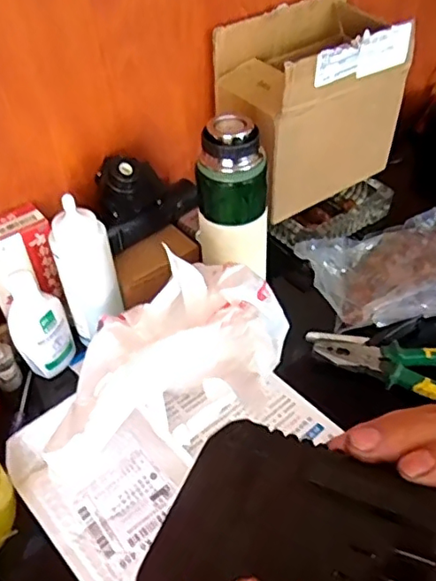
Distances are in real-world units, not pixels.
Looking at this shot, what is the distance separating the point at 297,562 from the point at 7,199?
1.504 ft

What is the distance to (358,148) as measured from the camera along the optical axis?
26.91 inches

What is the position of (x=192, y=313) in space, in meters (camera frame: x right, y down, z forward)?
(-0.021, 0.020, 0.480)

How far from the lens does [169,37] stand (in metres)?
0.578

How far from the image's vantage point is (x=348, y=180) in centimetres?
71.6

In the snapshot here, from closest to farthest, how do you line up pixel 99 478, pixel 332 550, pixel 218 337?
pixel 332 550
pixel 218 337
pixel 99 478

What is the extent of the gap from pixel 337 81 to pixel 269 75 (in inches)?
2.78

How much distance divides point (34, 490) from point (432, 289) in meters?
0.419

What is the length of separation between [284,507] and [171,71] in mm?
484

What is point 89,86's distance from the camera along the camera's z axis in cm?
56.3

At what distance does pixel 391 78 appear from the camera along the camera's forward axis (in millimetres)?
622

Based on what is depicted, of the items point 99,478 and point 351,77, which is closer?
point 99,478

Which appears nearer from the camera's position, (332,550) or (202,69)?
(332,550)

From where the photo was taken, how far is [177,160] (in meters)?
0.656

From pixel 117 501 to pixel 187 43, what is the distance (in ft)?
1.438

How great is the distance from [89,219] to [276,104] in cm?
21.4

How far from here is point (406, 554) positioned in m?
0.204

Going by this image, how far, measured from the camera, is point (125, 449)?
0.494 meters

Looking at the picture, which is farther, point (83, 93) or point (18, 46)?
point (83, 93)

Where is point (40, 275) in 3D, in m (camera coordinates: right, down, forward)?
(-0.175, -0.014, 0.583)

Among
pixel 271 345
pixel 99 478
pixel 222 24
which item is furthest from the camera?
pixel 222 24

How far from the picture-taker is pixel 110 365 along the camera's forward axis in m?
0.486

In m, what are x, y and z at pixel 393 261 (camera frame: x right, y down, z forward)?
(0.189, -0.030, 0.616)
